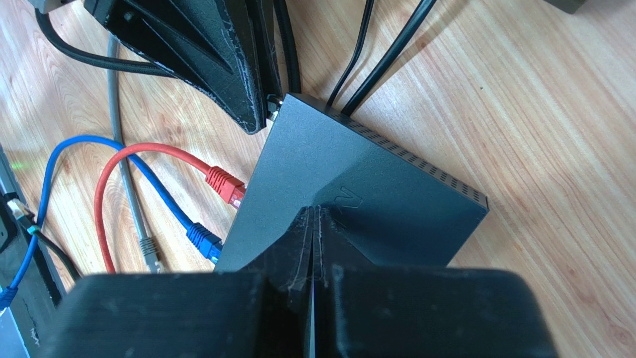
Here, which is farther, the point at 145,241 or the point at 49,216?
the point at 49,216

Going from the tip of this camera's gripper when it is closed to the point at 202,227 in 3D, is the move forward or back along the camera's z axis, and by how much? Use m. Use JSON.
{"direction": "forward", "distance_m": 0.062}

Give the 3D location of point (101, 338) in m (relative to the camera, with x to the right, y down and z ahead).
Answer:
(-0.020, 0.015, 0.030)

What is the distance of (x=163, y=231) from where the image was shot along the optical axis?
260 mm

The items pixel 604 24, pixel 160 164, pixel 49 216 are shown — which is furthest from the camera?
pixel 49 216

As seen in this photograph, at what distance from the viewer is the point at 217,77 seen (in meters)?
0.150

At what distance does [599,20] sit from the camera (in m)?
0.117

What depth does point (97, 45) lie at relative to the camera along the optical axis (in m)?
0.267

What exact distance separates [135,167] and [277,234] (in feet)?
0.560

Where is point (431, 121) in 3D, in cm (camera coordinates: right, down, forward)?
(5.5, -2.6, 14.9)

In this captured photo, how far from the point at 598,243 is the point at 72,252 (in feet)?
1.435

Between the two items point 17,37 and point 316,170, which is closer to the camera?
point 316,170

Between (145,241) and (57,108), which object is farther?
(57,108)

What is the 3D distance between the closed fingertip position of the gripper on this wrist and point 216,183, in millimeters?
71

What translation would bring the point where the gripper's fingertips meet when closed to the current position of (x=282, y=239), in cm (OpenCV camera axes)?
(-1.0, 0.3, -4.5)

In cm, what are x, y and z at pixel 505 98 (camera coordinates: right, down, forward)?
(8.1, -3.4, 13.4)

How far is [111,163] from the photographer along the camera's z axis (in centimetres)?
25.4

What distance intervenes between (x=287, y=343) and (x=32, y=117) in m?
0.424

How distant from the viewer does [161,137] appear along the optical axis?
24.4 centimetres

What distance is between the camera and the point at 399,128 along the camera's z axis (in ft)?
0.515

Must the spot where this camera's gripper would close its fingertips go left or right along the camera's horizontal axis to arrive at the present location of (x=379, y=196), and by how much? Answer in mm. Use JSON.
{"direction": "right", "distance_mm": 28}

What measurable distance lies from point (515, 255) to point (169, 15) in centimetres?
18.0

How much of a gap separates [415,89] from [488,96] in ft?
0.103

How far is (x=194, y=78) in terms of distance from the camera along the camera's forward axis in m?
0.153

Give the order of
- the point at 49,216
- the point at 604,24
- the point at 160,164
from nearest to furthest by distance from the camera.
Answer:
the point at 604,24
the point at 160,164
the point at 49,216

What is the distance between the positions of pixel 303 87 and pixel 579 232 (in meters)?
0.144

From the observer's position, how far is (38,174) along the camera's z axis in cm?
35.6
